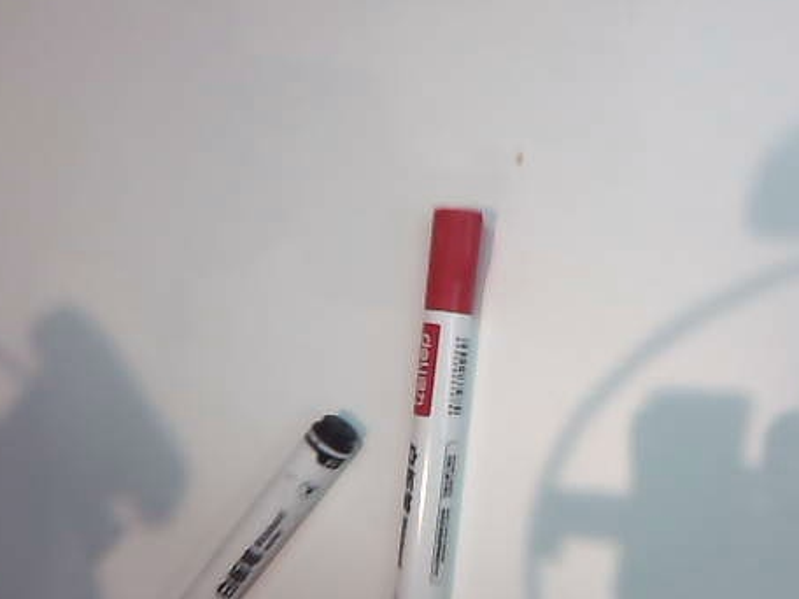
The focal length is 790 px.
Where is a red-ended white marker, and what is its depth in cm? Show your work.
Position in the image: (442, 394)
Edge pixels: (412, 439), (463, 444)
Span in pixels = √((463 − 412)² + (444 − 439)²) = 51 px
Physical span ≈ 1.6 cm
Depth = focal length × physical span ÷ span in pixels = 790 × 1.6 ÷ 51 = 24.8 cm
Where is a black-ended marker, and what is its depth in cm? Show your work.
Position in the image: (328, 445)
Edge pixels: (209, 564), (243, 591)
Span in pixels = √((243 − 209)² + (591 − 564)²) = 43 px
Physical span ≈ 1.5 cm
Depth = focal length × physical span ÷ span in pixels = 790 × 1.5 ÷ 43 = 27.6 cm
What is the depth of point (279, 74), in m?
0.269
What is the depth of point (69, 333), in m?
0.300
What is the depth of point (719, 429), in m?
0.231
